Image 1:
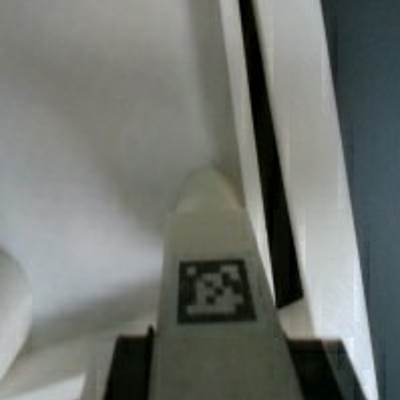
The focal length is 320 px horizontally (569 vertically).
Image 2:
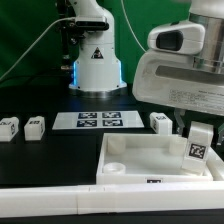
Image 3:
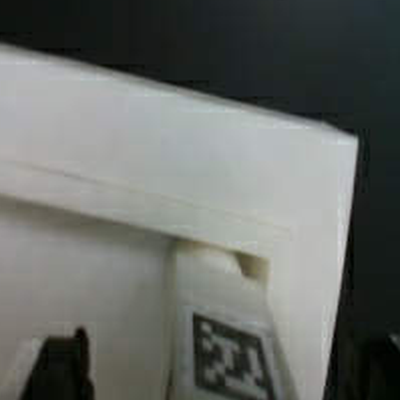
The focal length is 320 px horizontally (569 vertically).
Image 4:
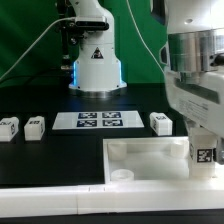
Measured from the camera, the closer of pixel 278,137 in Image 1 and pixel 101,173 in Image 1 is pixel 278,137 in Image 1.
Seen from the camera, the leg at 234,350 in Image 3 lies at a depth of 8.5 centimetres.
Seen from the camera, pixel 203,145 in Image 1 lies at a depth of 14.6 centimetres.
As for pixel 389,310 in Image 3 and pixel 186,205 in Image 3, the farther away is pixel 389,310 in Image 3.
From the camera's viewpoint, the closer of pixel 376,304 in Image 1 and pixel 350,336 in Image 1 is pixel 350,336 in Image 1.
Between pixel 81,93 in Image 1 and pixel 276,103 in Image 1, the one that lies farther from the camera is pixel 81,93 in Image 1.
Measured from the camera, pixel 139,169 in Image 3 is 10.3 centimetres away.
